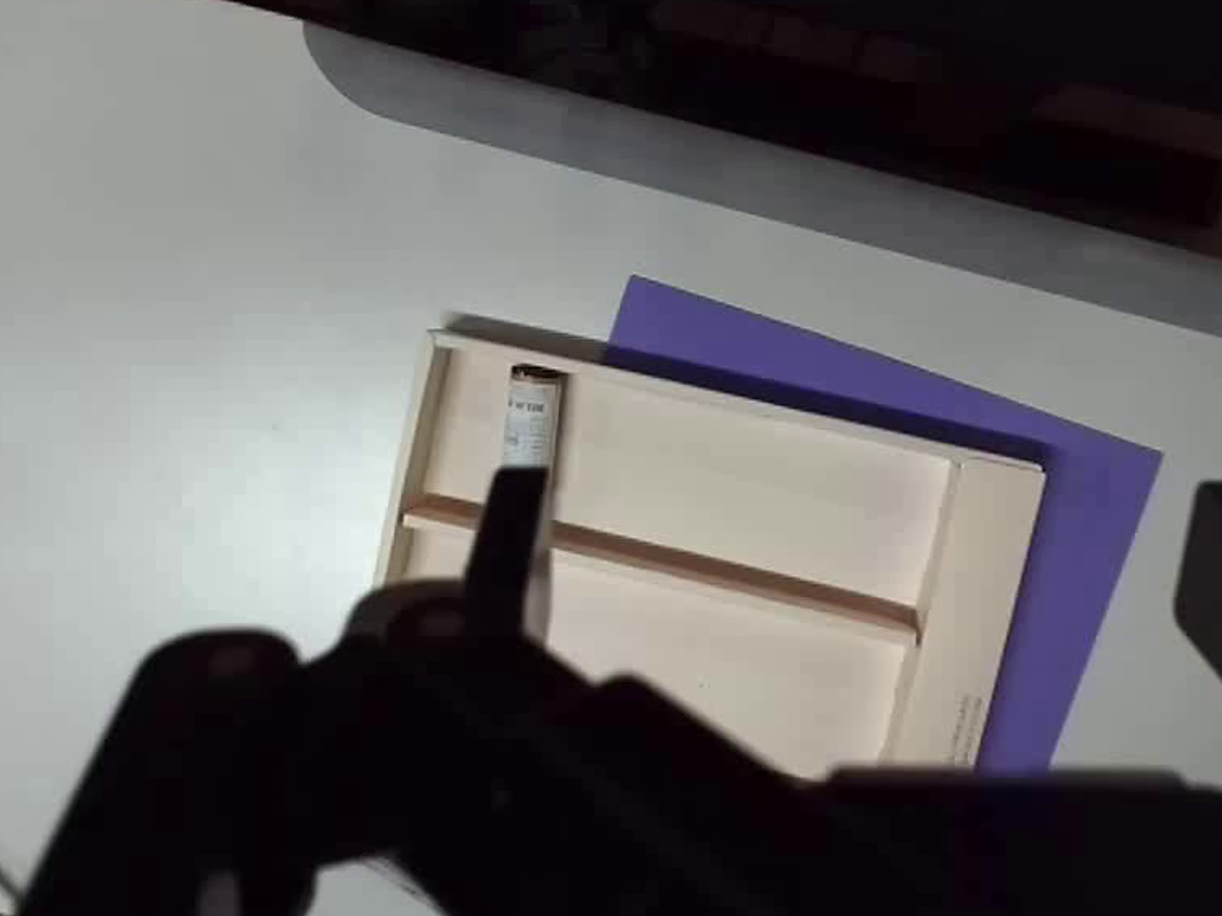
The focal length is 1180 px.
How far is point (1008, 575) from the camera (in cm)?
53.8
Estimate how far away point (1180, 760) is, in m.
0.541
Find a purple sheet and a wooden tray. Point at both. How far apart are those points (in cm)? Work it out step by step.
Purple sheet: pixel (685, 335), depth ≈ 54.8 cm
Wooden tray: pixel (792, 544), depth ≈ 55.0 cm
Gap in the image plane ≈ 11.0 cm
Depth gap = 55.0 − 54.8 = 0.2 cm
Distance = √(gap in the image plane² + depth gap²) = √(11.0² + 0.2²) = 11.0 cm
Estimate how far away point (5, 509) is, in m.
0.586
